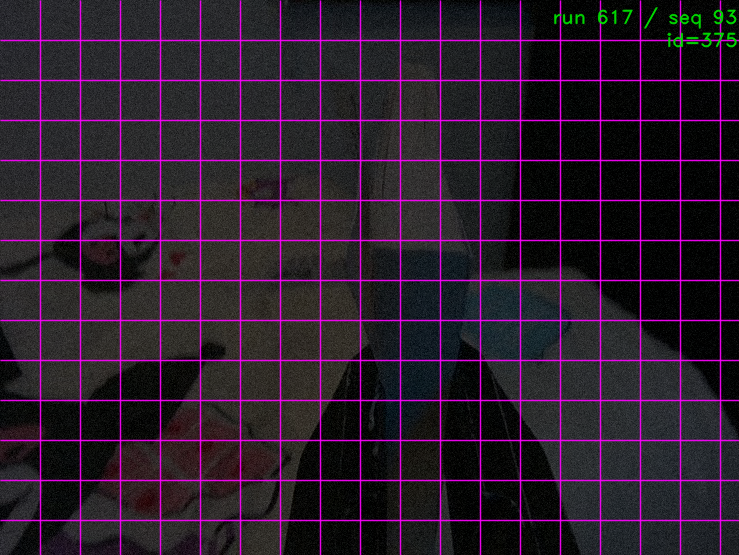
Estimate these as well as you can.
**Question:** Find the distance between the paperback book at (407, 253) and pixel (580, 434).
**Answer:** ~22.2 cm

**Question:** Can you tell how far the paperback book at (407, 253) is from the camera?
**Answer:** ~7.5 cm

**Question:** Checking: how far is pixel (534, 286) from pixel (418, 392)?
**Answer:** ~32.9 cm

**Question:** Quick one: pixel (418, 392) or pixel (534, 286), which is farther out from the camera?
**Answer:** pixel (534, 286)

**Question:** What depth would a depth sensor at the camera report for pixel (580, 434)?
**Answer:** ~25.1 cm

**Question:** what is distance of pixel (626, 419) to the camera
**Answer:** ~26.2 cm

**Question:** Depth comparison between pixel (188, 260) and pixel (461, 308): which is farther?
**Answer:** pixel (188, 260)

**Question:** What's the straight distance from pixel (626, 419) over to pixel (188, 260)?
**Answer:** ~50.9 cm

